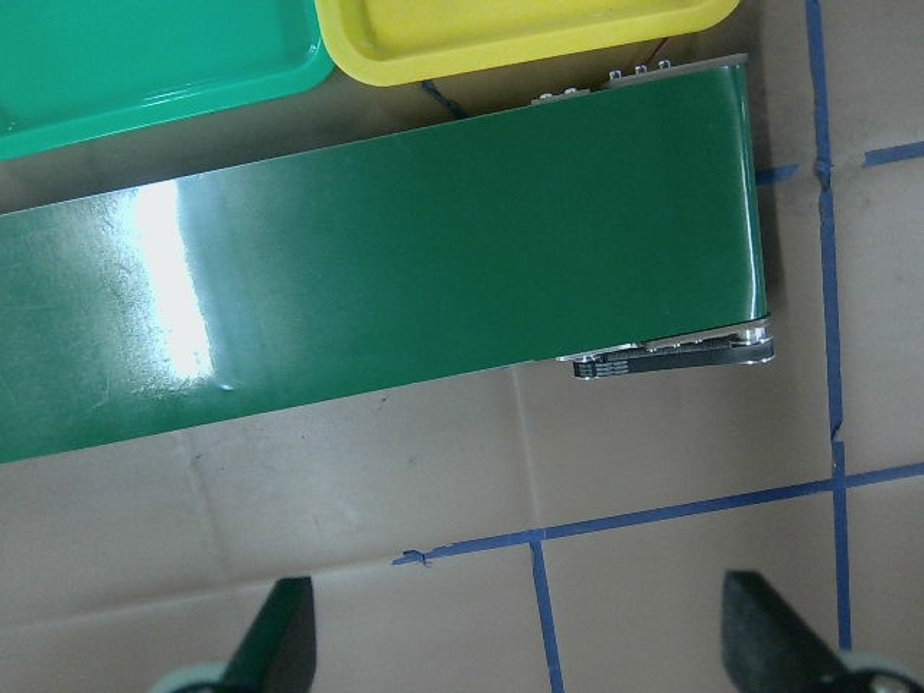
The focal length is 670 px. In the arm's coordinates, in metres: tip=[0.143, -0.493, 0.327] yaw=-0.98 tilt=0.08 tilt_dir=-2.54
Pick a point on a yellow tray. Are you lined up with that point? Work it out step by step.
Yellow tray: at (383, 42)
Going straight down, the gripper lands at: (485, 369)
Gap right in the image ~ -0.062 m
Gap up in the image ~ 0.206 m
Image right, in the arm's axes = (cos(yaw), sin(yaw)) = (cos(-0.98), sin(-0.98)) = (0.557, -0.830)
Image up, in the arm's axes = (-sin(yaw), cos(yaw)) = (0.830, 0.557)
Move = gap right * image right + gap up * image up = -0.062 * (0.557, -0.830) + 0.206 * (0.830, 0.557) = (0.136, 0.166) m
Goal = tip + move = (0.143, -0.493) + (0.136, 0.166) = (0.279, -0.327) m
Distance to move = sqrt(0.136**2 + 0.166**2) = 0.215 m
Lined up (within 0.02 m)? 0.215 >= 0.02, so no
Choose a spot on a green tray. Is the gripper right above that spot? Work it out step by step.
Green tray: at (97, 68)
Going straight down, the gripper lands at: (485, 369)
Gap right in the image ~ -0.250 m
Gap up in the image ~ 0.194 m
Image right, in the arm's axes = (cos(yaw), sin(yaw)) = (cos(-0.98), sin(-0.98)) = (0.557, -0.830)
Image up, in the arm's axes = (-sin(yaw), cos(yaw)) = (0.830, 0.557)
Move = gap right * image right + gap up * image up = -0.250 * (0.557, -0.830) + 0.194 * (0.830, 0.557) = (0.022, 0.316) m
Goal = tip + move = (0.143, -0.493) + (0.022, 0.316) = (0.165, -0.177) m
Distance to move = sqrt(0.022**2 + 0.316**2) = 0.317 m
Lined up (within 0.02 m)? 0.317 >= 0.02, so no
